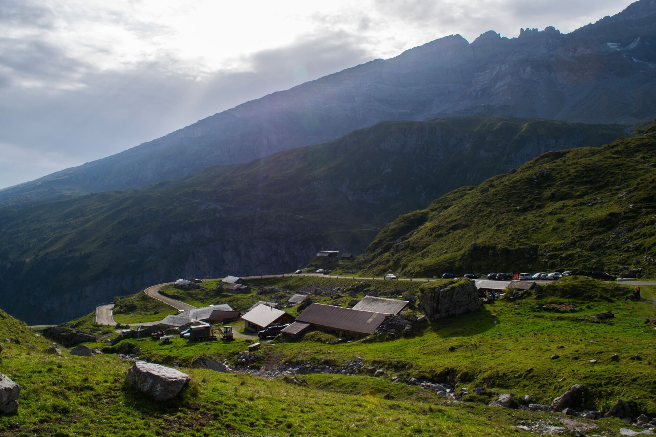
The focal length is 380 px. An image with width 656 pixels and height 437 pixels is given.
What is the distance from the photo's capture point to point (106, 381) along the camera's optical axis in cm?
1863

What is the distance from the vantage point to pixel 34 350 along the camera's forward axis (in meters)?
25.9

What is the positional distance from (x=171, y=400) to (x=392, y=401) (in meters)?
13.5

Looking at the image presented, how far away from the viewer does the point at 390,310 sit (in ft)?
180

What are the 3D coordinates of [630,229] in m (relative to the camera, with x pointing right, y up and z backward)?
(52.19, -1.88, -65.60)

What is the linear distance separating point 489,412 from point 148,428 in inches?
759

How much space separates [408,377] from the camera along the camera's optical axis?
1245 inches

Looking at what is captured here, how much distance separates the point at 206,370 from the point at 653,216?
7464cm

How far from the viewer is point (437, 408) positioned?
23052 millimetres

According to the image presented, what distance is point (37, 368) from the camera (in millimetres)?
18394

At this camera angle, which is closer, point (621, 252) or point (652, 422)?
point (652, 422)

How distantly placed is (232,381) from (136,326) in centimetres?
6446

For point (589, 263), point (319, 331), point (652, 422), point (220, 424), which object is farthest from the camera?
point (589, 263)

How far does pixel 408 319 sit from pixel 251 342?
846 inches

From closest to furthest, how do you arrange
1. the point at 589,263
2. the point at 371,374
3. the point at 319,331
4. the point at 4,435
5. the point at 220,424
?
the point at 4,435, the point at 220,424, the point at 371,374, the point at 319,331, the point at 589,263

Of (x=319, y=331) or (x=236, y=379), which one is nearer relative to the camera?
(x=236, y=379)

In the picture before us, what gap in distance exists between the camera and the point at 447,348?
36304 millimetres

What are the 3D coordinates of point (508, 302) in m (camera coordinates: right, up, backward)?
(23.75, -11.12, -50.15)

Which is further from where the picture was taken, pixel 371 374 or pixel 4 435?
pixel 371 374

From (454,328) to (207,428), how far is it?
33906 millimetres

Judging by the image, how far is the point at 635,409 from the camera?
21.1 m

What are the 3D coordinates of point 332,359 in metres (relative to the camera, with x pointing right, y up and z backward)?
(0.45, -14.54, -39.05)

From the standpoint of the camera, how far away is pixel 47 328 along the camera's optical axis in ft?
192
